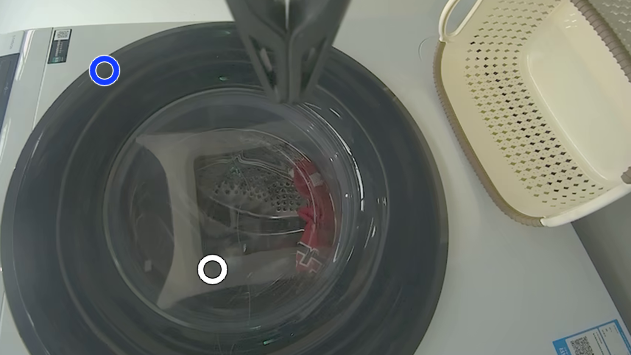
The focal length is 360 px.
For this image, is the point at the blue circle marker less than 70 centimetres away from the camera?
yes
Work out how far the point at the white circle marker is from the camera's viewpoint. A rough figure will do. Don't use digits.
thirty-nine centimetres
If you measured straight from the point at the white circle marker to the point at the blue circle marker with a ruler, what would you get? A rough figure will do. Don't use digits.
twenty-five centimetres
